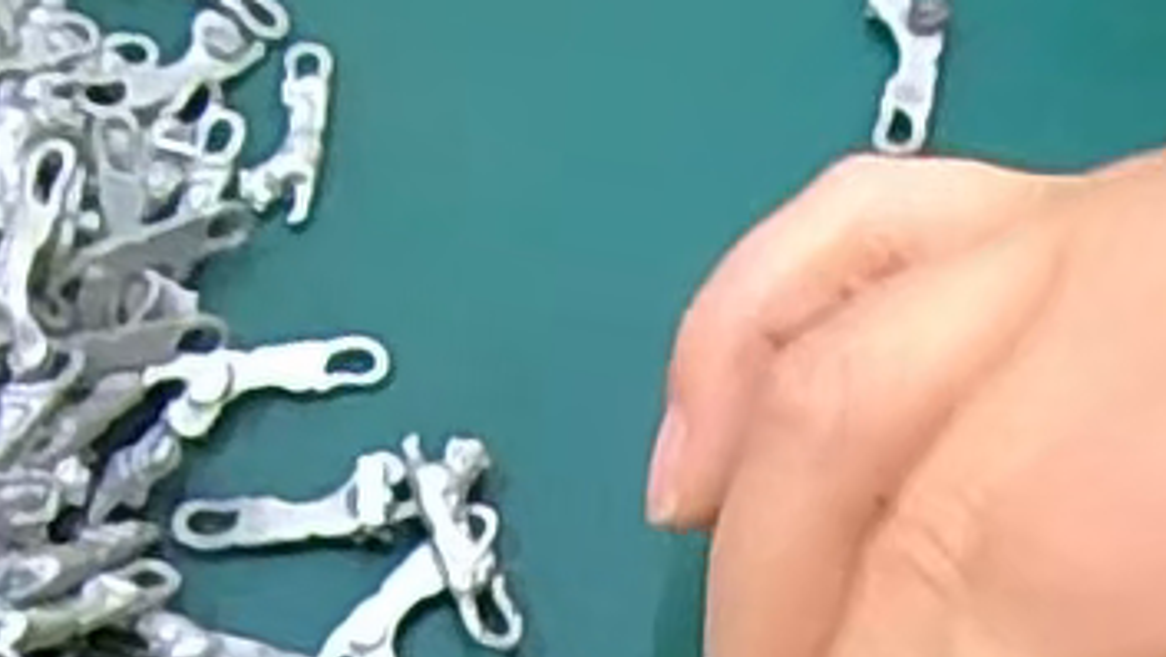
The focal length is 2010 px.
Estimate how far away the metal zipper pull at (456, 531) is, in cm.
22.9
